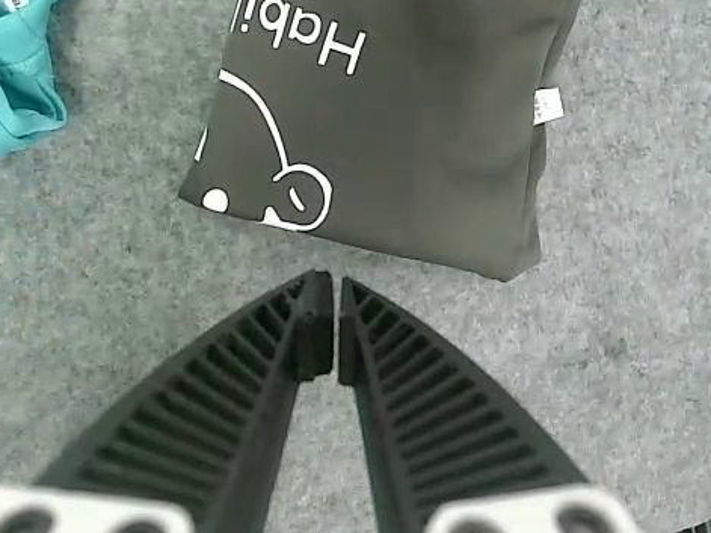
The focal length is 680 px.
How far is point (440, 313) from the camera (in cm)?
32.0
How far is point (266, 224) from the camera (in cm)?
28.3
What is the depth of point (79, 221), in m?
0.278
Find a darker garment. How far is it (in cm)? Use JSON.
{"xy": [405, 11], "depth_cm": 29.6}
